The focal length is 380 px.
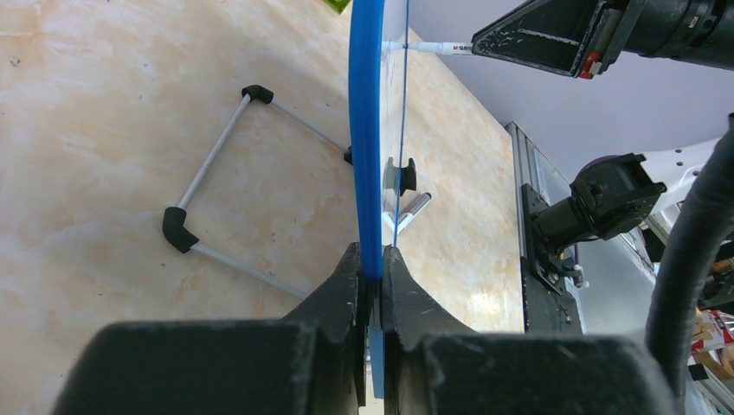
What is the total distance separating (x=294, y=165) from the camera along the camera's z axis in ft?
0.953

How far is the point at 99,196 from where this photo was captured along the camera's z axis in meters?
0.186

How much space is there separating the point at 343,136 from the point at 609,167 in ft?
1.121

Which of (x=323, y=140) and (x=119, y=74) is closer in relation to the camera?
(x=119, y=74)

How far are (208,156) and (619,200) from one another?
1.464 ft

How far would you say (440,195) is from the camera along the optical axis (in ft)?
1.378

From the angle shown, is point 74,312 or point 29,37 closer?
point 74,312

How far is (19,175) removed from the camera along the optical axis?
16.9 cm

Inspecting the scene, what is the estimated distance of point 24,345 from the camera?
14.3 centimetres

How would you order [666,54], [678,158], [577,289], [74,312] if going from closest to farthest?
[74,312] < [666,54] < [678,158] < [577,289]

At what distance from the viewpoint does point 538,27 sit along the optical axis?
289mm

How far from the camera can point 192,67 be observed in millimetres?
270

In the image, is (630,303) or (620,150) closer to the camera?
(630,303)

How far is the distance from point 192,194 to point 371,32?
0.597 feet

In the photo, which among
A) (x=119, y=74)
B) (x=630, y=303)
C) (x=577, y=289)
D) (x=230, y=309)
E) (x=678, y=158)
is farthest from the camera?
(x=630, y=303)

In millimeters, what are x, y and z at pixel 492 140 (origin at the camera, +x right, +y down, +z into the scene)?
(205, -115, 641)

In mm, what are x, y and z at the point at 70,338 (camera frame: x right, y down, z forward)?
(-125, 54, 153)

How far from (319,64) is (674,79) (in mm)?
664

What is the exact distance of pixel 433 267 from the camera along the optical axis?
34.5 cm

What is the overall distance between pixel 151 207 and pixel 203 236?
31 mm

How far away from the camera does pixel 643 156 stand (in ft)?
1.497

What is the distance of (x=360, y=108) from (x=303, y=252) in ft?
0.613

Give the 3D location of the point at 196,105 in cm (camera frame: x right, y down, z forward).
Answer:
(-12.1, -7.0, 25.6)
